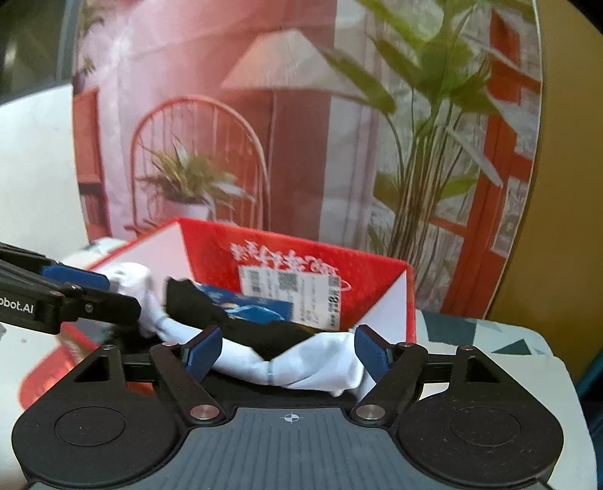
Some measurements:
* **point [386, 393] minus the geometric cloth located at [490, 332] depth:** -0.332m
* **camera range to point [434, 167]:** 0.445m
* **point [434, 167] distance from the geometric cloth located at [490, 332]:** 0.313m
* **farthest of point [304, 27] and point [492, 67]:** point [304, 27]
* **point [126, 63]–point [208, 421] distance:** 0.873m
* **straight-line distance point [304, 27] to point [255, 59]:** 0.120m
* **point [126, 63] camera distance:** 0.530m
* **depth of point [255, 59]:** 0.456m
